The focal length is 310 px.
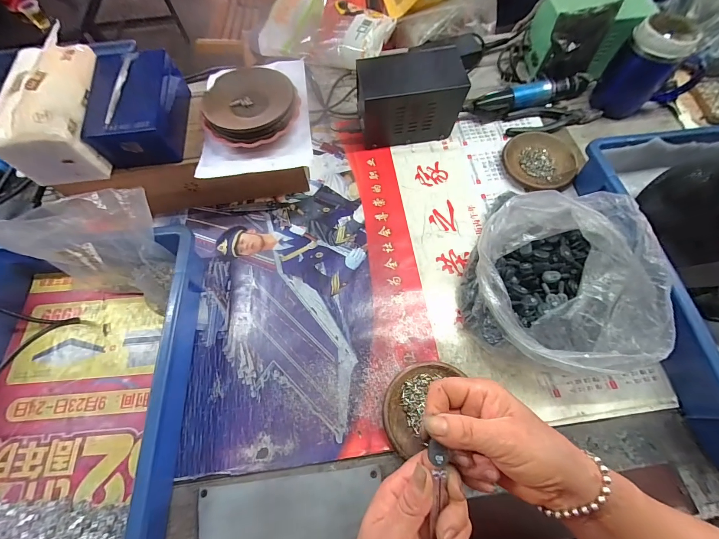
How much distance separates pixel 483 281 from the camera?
388 mm

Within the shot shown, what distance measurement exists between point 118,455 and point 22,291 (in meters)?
0.287

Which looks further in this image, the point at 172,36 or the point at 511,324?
the point at 172,36

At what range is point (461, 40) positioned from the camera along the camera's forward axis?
0.585m

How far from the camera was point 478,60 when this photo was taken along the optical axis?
1.911 ft

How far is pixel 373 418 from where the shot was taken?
379 millimetres

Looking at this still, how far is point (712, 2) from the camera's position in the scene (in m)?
0.519

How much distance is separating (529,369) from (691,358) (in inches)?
6.25

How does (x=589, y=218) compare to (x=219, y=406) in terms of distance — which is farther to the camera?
(x=219, y=406)

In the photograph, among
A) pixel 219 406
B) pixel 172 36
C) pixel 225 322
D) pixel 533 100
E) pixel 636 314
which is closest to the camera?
pixel 636 314

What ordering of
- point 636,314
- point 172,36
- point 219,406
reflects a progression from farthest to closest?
1. point 172,36
2. point 219,406
3. point 636,314

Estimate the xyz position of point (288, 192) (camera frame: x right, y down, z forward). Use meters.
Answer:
(-0.118, -0.128, 0.517)

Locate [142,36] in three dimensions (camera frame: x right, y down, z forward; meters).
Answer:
(-1.047, -1.125, 1.508)

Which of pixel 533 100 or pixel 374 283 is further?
pixel 533 100

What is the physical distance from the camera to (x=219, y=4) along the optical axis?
43.86 inches

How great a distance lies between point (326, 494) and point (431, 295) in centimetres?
27.1

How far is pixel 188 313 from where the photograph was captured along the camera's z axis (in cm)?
39.9

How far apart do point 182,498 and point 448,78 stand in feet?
2.109

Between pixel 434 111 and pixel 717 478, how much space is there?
1.865 ft

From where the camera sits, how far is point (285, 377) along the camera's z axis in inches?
15.89

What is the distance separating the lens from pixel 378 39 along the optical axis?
1.874 ft

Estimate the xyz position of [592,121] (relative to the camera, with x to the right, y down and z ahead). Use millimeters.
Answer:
(404, -258, 542)

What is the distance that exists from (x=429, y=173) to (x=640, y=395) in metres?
0.411
